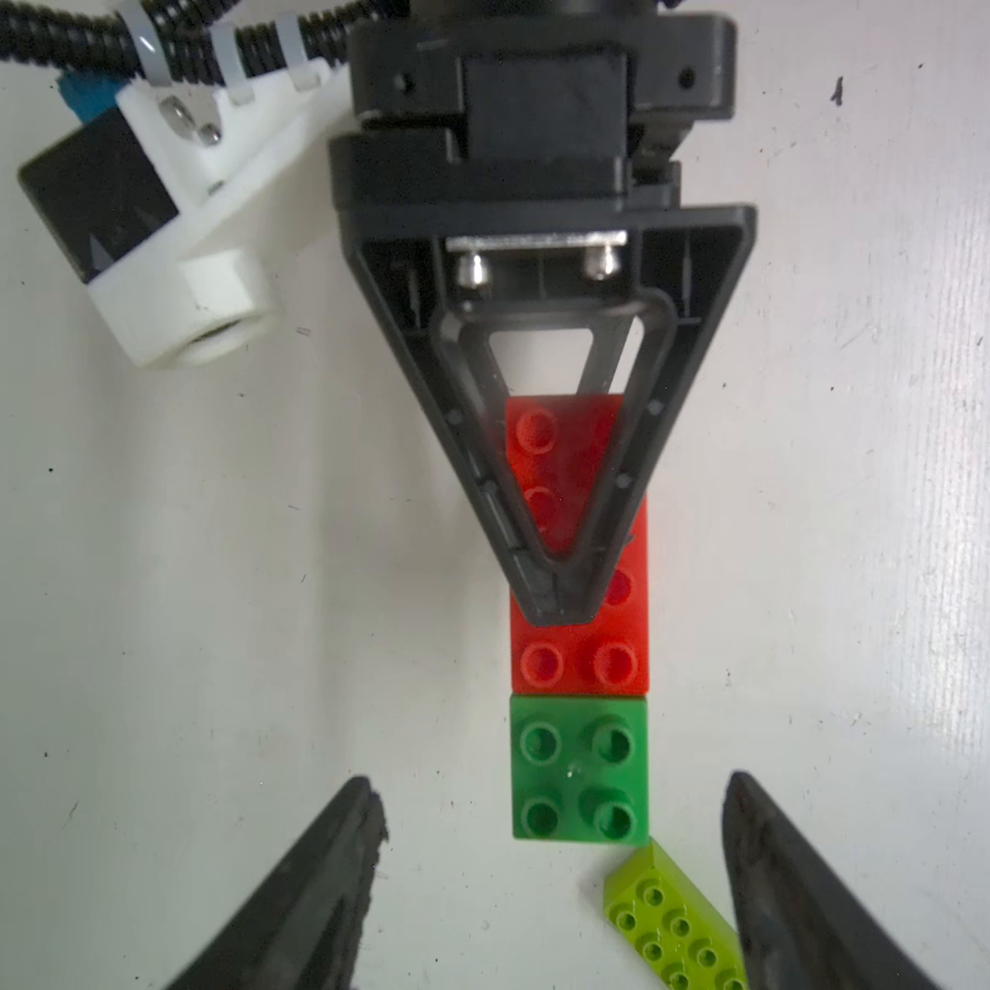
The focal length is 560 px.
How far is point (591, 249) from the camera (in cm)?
8.5
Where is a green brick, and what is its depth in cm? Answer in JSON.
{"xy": [582, 781], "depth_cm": 12.3}
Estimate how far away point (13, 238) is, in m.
0.294
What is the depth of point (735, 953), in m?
0.239
